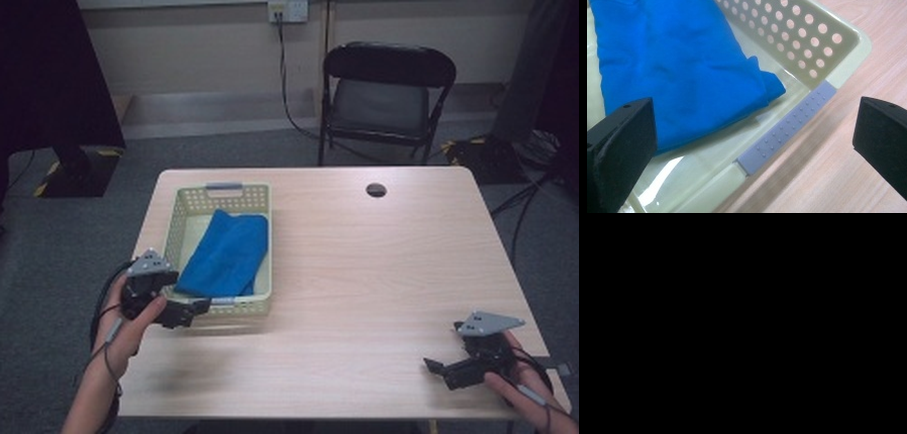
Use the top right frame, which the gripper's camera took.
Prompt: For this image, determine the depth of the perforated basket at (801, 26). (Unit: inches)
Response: 8 inches

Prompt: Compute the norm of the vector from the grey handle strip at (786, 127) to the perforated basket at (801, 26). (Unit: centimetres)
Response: 12 centimetres

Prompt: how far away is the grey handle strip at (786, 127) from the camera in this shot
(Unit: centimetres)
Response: 12 centimetres

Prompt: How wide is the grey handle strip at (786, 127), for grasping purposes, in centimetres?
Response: 1 centimetre

